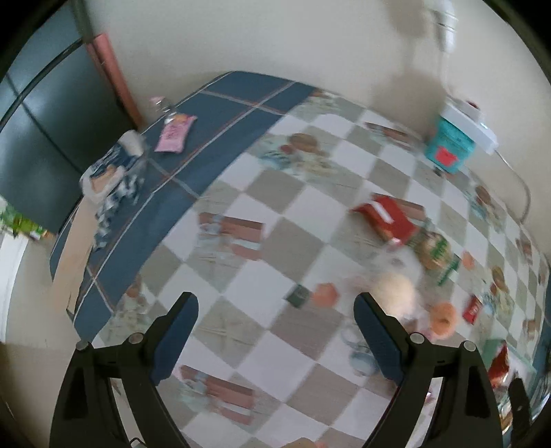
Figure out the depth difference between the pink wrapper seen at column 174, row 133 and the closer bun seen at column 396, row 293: roughly 0.127 meters
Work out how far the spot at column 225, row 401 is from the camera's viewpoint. roughly 0.181 meters
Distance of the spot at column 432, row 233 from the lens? roughly 0.225 meters
